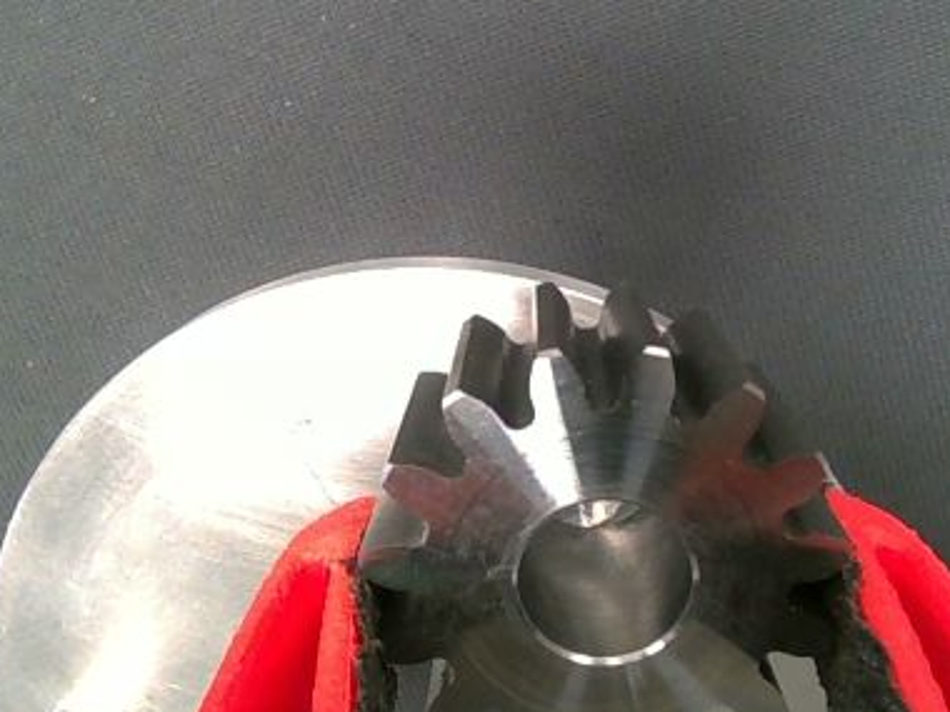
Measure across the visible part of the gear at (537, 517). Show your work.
Actual size ≈ 3.8 cm
Endpoints: (388, 468), (811, 608)
Size in the image = √((811 - 388)² + (608 - 468)²) = 446 px
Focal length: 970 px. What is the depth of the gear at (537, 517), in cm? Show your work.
Distance from the camera = focal length × actual size / size in the image = 970 × 3.8 / 446 = 8.3 cm
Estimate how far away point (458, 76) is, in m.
0.127
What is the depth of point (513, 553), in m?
0.082
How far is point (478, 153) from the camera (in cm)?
12.9
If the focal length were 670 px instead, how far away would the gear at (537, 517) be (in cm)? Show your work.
Distance from the camera = focal length × actual size / size in the image = 670 × 3.8 / 446 = 5.7 cm
